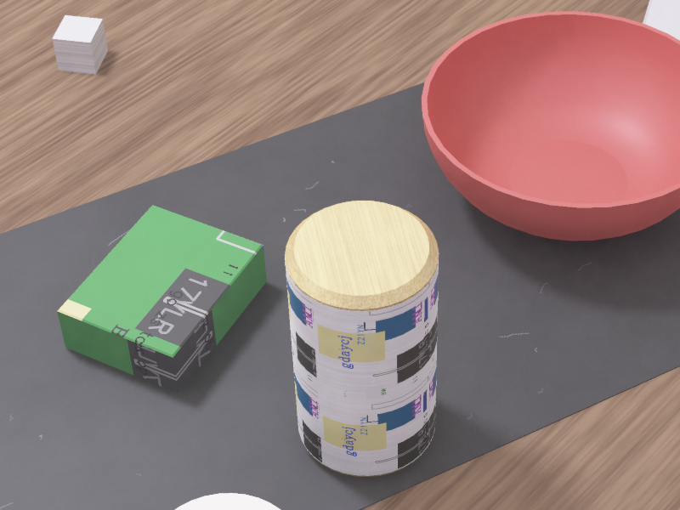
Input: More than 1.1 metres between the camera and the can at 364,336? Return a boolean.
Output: false
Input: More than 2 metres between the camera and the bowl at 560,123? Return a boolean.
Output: false
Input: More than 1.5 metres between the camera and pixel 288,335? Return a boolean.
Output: false
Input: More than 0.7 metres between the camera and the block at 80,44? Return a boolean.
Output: true
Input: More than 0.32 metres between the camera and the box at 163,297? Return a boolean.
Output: true
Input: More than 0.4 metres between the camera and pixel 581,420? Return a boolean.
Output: true
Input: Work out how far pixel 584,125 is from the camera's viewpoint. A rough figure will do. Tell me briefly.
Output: Looks like 0.89 metres.
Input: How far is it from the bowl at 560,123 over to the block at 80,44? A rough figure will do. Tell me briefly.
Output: 0.29 metres or so.
